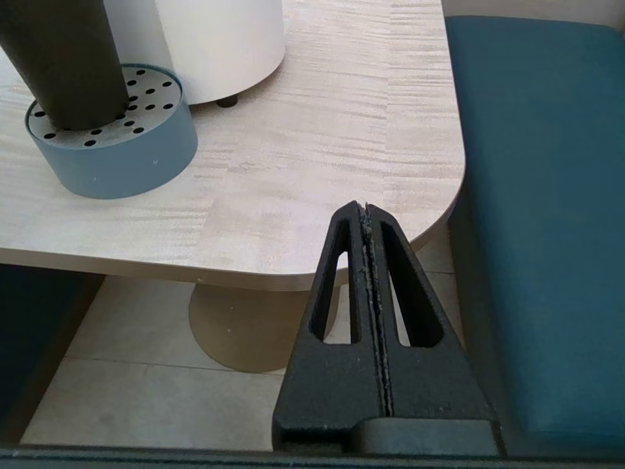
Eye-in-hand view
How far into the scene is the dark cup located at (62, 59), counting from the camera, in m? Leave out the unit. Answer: 0.275
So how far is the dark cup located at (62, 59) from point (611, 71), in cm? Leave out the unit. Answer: 106.0
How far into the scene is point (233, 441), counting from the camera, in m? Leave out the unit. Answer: 0.889
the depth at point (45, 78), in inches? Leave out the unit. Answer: 11.1
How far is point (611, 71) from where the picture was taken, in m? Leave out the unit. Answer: 0.899
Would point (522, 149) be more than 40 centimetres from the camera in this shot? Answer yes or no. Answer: yes
